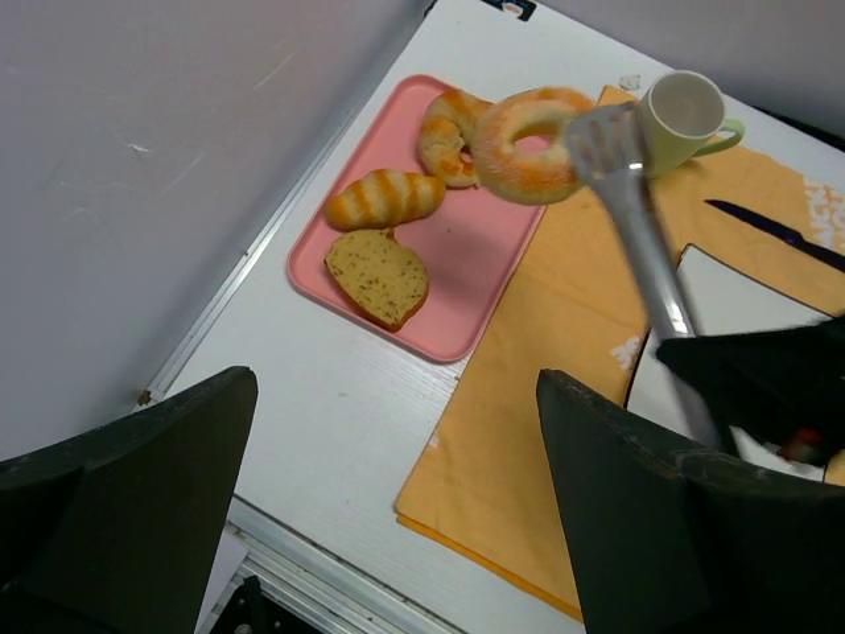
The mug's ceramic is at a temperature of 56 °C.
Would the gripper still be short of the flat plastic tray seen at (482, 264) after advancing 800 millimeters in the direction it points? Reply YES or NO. NO
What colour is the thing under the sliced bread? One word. Pink
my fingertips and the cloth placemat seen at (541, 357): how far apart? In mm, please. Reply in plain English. Right now, the cloth placemat seen at (541, 357) is 424 millimeters from the gripper tips.
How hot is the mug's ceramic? 56 °C
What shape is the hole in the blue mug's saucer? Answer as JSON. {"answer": null, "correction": "The mug is pale with a green handle, not blue, and it has no saucer."}
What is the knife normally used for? Cutting food
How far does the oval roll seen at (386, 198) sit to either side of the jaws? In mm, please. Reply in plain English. Compared with the fingertips, the oval roll seen at (386, 198) sits off to the side by 25 millimeters left.
